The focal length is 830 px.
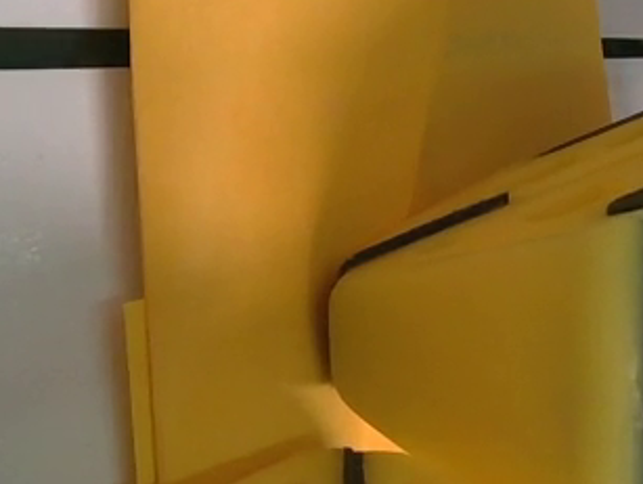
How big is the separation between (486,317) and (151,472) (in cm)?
3.8

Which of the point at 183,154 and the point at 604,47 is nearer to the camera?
the point at 183,154

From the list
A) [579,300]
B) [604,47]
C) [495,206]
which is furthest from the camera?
[604,47]

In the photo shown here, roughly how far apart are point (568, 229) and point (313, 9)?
0.04 metres

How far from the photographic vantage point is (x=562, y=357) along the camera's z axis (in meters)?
0.07

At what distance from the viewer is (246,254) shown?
0.299 feet

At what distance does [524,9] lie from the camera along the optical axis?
0.435 ft

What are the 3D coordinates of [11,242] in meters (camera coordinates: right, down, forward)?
(-0.029, 0.000, 0.077)

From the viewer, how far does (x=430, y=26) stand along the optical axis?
108 mm

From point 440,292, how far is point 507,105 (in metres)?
0.06

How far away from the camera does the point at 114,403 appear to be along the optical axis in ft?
0.28

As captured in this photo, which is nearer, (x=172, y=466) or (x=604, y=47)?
(x=172, y=466)

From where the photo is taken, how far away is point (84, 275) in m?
0.08

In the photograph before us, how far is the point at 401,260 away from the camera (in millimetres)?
89

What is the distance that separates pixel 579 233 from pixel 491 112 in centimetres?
6.0

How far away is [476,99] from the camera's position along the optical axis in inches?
4.91

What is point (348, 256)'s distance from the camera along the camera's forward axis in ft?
0.33

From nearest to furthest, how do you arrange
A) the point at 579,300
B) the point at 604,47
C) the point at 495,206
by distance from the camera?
the point at 579,300
the point at 495,206
the point at 604,47

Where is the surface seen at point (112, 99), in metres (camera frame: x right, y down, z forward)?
(-0.021, -0.015, 0.085)

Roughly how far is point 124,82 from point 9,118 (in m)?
0.01

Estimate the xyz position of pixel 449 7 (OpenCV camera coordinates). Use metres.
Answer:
(0.019, -0.034, 0.119)

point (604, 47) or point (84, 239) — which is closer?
point (84, 239)

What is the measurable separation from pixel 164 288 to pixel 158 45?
2.5 centimetres
